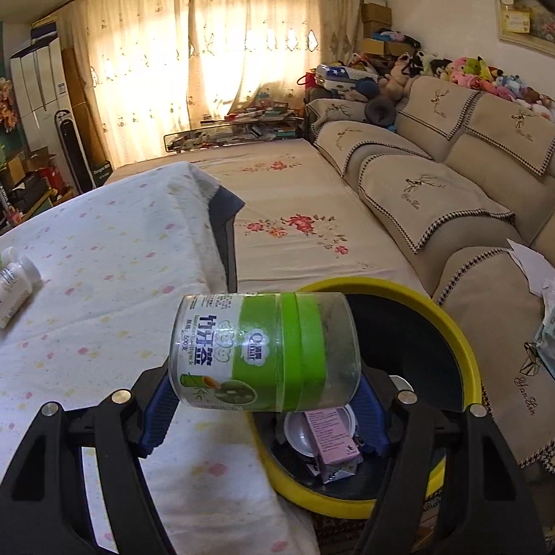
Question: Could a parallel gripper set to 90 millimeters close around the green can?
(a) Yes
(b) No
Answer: (a) Yes

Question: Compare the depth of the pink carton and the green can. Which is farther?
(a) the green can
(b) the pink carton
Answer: (b) the pink carton

